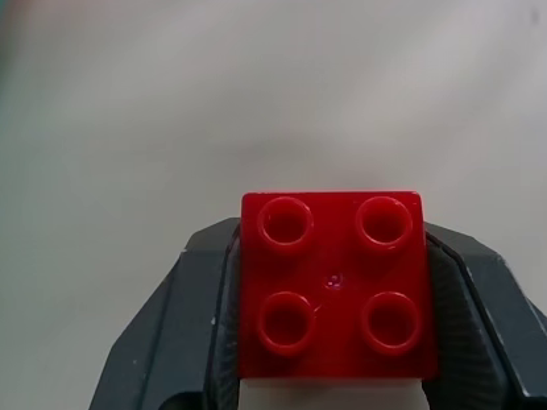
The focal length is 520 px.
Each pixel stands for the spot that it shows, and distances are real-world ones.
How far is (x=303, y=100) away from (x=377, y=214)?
53 millimetres

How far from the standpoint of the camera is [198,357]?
2.38 inches

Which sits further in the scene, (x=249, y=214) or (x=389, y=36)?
(x=389, y=36)

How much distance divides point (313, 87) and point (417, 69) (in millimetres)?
27

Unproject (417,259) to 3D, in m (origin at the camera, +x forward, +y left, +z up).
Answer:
(0.082, -0.023, -0.009)

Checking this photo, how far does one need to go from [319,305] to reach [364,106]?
0.063m

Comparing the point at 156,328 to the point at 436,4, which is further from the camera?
the point at 436,4

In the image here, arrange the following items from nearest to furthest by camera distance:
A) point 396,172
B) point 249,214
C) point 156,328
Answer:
point 156,328 < point 249,214 < point 396,172

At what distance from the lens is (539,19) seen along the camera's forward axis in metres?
0.134

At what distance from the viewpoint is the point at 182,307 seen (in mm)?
67

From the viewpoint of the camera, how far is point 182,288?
70 mm

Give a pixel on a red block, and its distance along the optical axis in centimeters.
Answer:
[332,286], 8.2 centimeters

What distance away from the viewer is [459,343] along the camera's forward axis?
6.9 centimetres

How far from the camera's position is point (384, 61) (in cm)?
13.2

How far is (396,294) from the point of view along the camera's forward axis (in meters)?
0.078

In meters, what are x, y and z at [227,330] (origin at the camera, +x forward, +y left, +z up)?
(0.068, 0.006, -0.016)

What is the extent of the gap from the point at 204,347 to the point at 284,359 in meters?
0.021

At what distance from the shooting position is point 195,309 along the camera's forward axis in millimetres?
67
